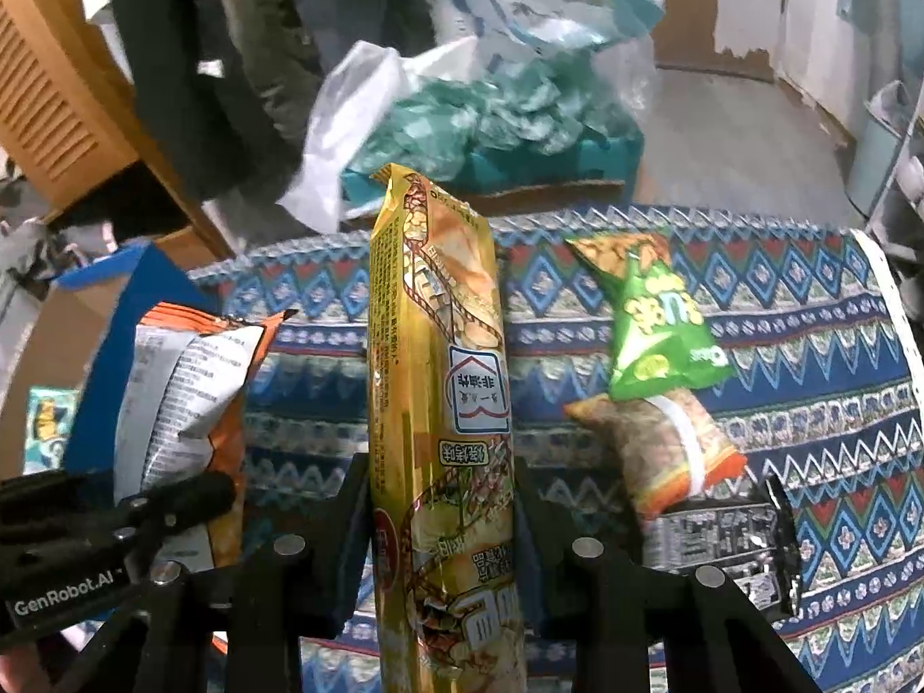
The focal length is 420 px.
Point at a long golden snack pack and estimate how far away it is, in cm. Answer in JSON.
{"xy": [443, 440], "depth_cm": 9.9}
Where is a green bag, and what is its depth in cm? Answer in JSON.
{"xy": [657, 338], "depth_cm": 22.3}
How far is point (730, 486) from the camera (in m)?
0.21
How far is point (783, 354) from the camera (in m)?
0.23
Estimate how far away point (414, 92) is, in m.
0.40
